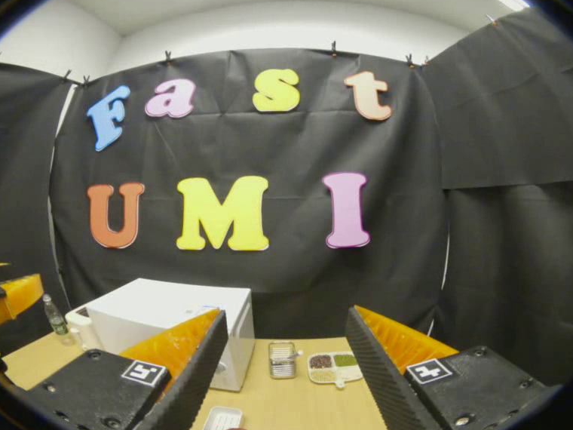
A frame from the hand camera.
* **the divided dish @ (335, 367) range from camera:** 533 millimetres
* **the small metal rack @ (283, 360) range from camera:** 532 millimetres
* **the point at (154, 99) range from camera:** 827 millimetres
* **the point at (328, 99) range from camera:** 871 millimetres
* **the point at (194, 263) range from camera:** 851 millimetres
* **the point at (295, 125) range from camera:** 870 millimetres
